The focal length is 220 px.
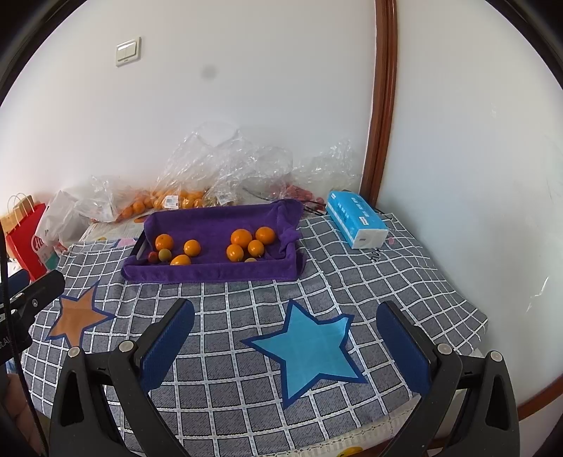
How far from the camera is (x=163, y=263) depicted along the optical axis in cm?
38.4

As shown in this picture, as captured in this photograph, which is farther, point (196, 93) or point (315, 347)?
point (196, 93)

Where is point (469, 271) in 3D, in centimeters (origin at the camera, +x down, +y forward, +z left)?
(7.5, 36.4, -42.5)

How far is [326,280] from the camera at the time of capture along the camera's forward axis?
14.15 inches

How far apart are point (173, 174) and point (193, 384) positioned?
0.527m

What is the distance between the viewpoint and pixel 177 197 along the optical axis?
0.539 m

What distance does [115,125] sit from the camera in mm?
447

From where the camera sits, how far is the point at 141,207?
0.535 meters

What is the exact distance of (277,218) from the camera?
48.6 cm

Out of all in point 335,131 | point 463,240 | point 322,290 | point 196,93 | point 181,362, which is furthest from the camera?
point 335,131

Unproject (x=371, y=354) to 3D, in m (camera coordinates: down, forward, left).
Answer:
(0.162, 0.258, -0.121)

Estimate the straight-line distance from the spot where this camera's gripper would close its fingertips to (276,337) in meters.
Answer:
0.185

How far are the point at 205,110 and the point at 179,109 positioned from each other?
79mm

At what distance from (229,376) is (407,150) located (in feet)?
2.248

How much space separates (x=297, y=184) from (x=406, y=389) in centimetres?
56.6

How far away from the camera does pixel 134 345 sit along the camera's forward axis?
63mm

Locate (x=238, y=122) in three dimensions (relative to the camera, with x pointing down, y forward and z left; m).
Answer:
(-0.340, 0.556, 0.137)

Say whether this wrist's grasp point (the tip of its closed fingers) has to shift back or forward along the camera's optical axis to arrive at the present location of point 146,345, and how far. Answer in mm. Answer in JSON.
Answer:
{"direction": "back", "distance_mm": 65}

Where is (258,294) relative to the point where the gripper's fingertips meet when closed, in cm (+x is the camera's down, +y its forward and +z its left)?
(5.4, 21.7, 4.5)

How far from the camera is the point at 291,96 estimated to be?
53.6 cm

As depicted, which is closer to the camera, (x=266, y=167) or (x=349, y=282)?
(x=349, y=282)

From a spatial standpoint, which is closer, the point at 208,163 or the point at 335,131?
the point at 208,163

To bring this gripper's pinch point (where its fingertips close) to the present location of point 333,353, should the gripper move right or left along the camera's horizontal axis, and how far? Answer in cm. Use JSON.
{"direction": "right", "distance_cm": 6.5}

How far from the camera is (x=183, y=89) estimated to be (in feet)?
1.491

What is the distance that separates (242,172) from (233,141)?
13.5cm

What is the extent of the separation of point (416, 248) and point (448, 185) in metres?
0.182

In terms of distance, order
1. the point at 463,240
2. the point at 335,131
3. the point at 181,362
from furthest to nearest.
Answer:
the point at 335,131 > the point at 463,240 > the point at 181,362
